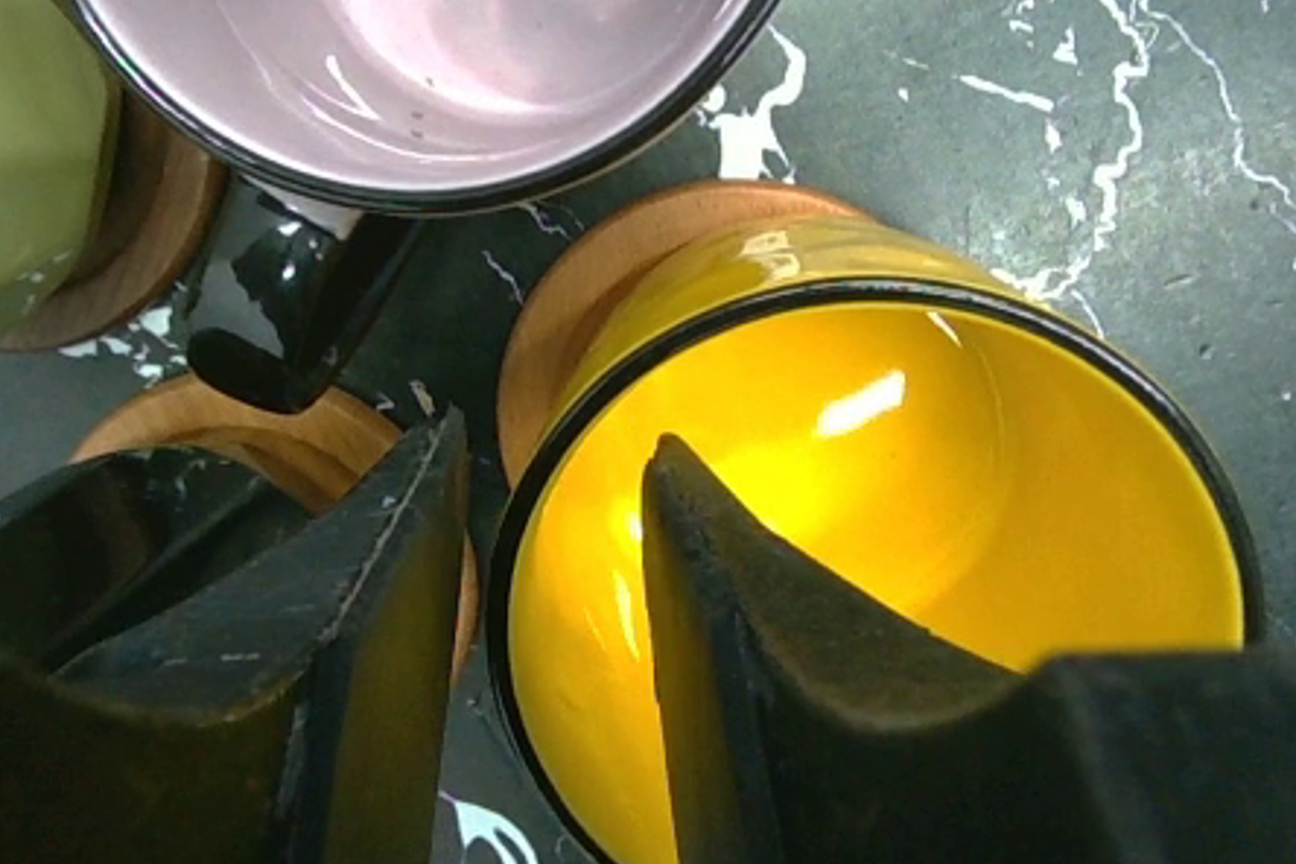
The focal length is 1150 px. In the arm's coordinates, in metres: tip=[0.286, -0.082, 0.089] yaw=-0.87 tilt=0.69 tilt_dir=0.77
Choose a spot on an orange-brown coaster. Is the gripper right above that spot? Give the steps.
Orange-brown coaster: pixel (573, 299)
Spot straight below the gripper: (548, 453)
Offset right in the picture ≈ -0.001 m
Offset up in the picture ≈ 0.008 m
Picture right, in the arm's axes = (cos(yaw), sin(yaw)) = (cos(-0.87), sin(-0.87)) = (0.645, -0.764)
Picture up, in the arm's axes = (-sin(yaw), cos(yaw)) = (0.764, 0.645)
Move = offset right * picture right + offset up * picture up = -0.001 * (0.645, -0.764) + 0.008 * (0.764, 0.645) = (0.005, 0.006) m
Target = tip + move = (0.286, -0.082) + (0.005, 0.006) = (0.291, -0.076) m
Distance to move = sqrt(0.005^2 + 0.006^2) = 0.008 m
Lined up (within 0.02 m)? 0.008 < 0.02, so yes
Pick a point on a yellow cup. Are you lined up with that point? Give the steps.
Yellow cup: pixel (950, 445)
Spot straight below the gripper: (548, 453)
Offset right in the picture ≈ 0.069 m
Offset up in the picture ≈ -0.016 m
Picture right, in the arm's axes = (cos(yaw), sin(yaw)) = (cos(-0.87), sin(-0.87)) = (0.645, -0.764)
Picture up, in the arm's axes = (-sin(yaw), cos(yaw)) = (0.764, 0.645)
Move = offset right * picture right + offset up * picture up = 0.069 * (0.645, -0.764) + (-0.016) * (0.764, 0.645) = (0.032, -0.063) m
Target = tip + move = (0.286, -0.082) + (0.032, -0.063) = (0.318, -0.145) m
Distance to move = sqrt(0.032^2 + (-0.063)^2) = 0.071 m
Lined up (within 0.02 m)? 0.071 >= 0.02, so no
